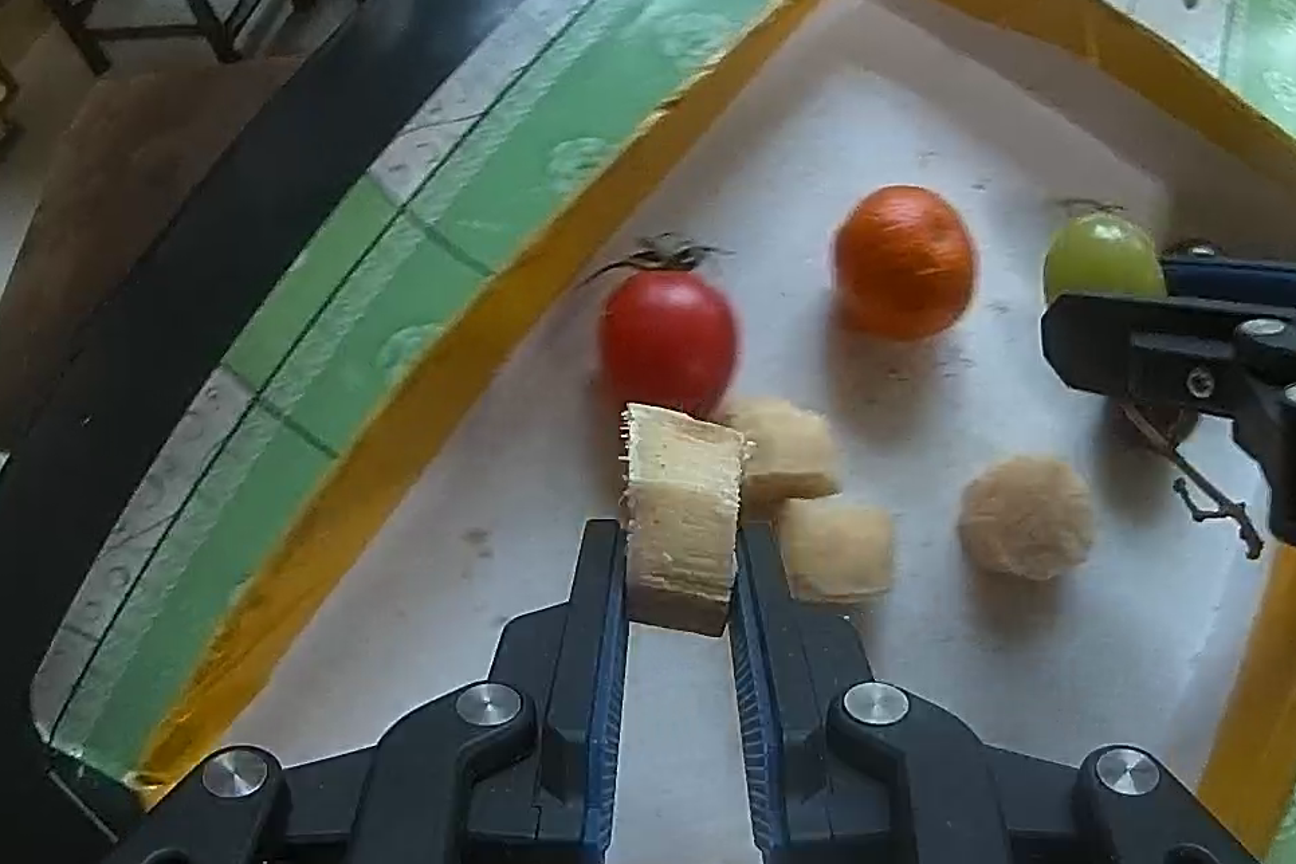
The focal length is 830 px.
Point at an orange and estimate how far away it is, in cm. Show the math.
Pixel: (902, 248)
Endpoints: (904, 185), (904, 340)
Span in the image = 340 - 185 = 155 px
Actual span: about 3.6 cm
Depth = focal length * actual span / span in the image = 830 * 3.6 / 155 = 19.3 cm
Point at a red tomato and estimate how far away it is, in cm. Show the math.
Pixel: (671, 333)
Endpoints: (599, 327), (736, 351)
Span in the image = sqrt((736 - 599)^2 + (351 - 327)^2) = 139 px
Actual span: about 2.9 cm
Depth = focal length * actual span / span in the image = 830 * 2.9 / 139 = 17.3 cm
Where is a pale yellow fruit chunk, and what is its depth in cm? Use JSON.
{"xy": [1029, 521], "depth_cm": 17.0}
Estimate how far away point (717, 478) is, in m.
0.109
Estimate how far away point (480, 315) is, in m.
0.160
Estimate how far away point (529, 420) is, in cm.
18.8
